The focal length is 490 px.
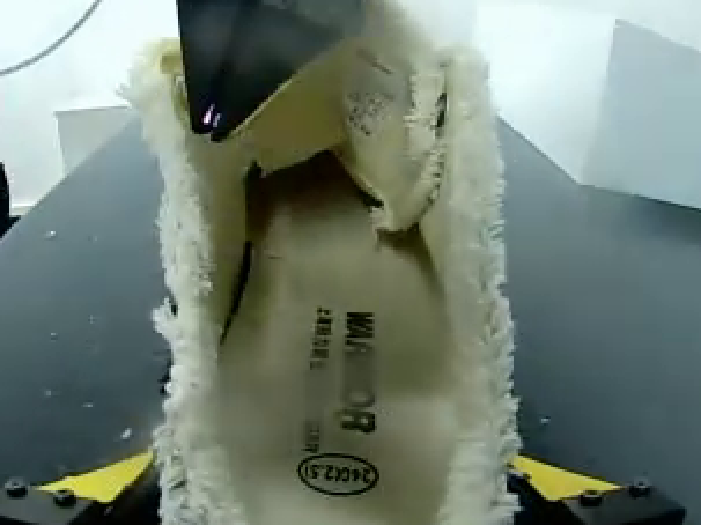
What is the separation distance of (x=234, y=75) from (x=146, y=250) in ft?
0.455

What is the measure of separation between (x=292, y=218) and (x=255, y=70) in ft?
0.285

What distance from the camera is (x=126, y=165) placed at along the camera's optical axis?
0.316m

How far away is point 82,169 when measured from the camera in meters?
0.307

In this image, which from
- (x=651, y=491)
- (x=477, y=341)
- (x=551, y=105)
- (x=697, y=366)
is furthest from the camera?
(x=551, y=105)

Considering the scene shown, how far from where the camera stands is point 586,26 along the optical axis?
1.113ft

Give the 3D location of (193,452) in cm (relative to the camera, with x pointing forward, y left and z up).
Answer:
(7.5, 2.7, -3.2)

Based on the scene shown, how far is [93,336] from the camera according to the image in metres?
0.161

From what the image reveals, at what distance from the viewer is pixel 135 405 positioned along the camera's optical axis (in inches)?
5.35

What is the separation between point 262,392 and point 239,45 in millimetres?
85

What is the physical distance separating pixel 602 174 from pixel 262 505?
374mm

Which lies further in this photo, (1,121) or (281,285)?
(1,121)

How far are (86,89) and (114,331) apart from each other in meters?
1.654

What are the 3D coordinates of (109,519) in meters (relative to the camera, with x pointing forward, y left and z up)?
(0.070, 0.043, -0.045)

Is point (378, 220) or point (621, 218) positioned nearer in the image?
point (378, 220)

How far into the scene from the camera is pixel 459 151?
0.108 meters

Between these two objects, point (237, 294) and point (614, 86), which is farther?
point (614, 86)

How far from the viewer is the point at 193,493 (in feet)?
0.225

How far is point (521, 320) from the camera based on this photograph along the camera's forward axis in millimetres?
197

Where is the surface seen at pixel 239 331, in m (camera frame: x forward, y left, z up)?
(0.142, 0.033, -0.021)

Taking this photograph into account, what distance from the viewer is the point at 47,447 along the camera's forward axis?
0.380ft

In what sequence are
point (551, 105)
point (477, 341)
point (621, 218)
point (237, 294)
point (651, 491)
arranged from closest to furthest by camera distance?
point (651, 491), point (477, 341), point (237, 294), point (621, 218), point (551, 105)

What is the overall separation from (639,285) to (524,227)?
3.07 inches
